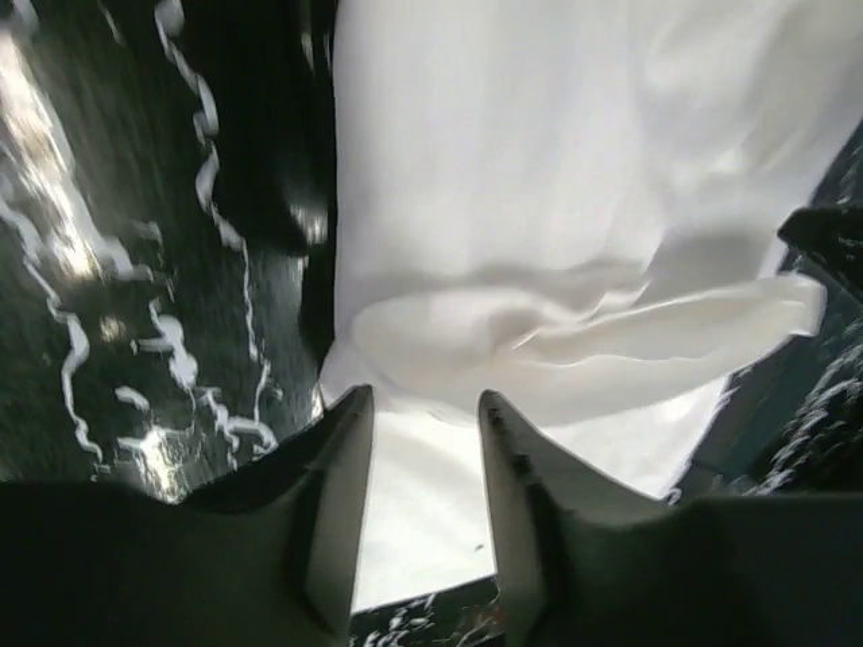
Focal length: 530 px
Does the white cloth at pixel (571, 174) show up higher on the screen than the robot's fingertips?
yes
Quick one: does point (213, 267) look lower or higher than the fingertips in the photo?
higher
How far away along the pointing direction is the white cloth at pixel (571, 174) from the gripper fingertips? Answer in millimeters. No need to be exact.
74
